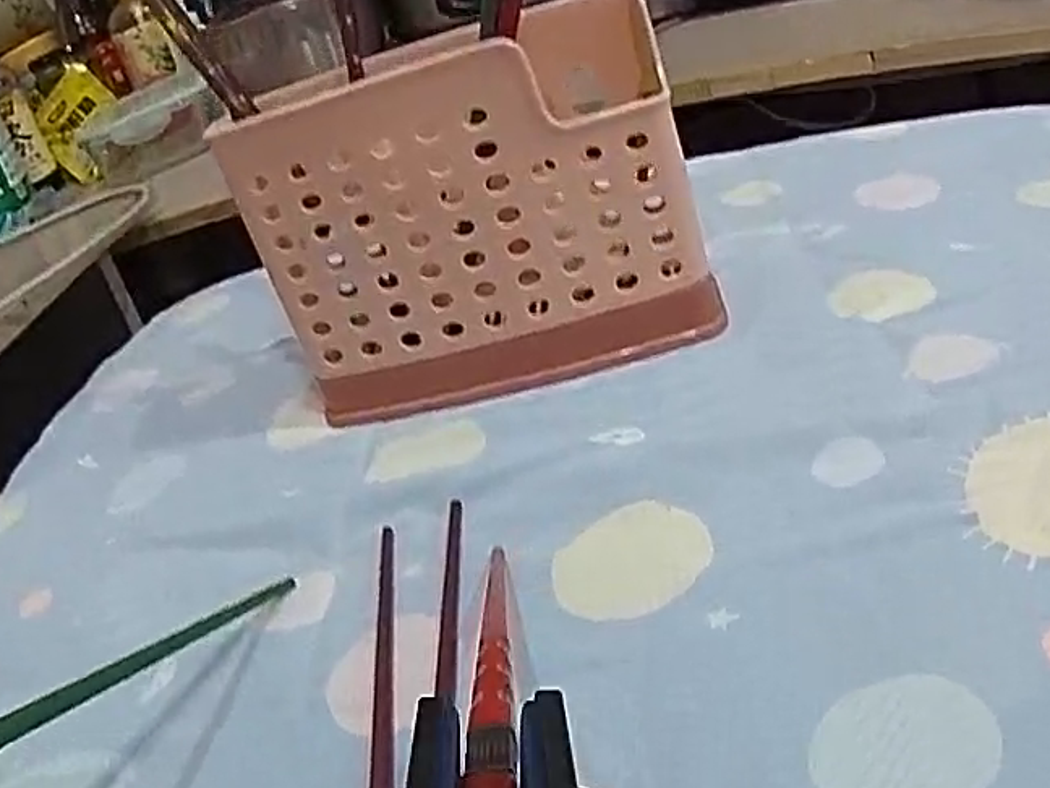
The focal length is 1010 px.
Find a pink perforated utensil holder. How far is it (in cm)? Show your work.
Location: (465, 224)
Opposite edges: (269, 274), (682, 154)
Span in pixels = √((682 − 269)² + (274 − 154)²) = 430 px
Actual span ≈ 17.9 cm
Distance from the camera = focal length × actual span / span in pixels = 1010 × 17.9 / 430 = 42.0 cm
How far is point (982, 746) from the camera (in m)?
0.219
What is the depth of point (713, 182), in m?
0.555
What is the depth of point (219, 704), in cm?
32.4
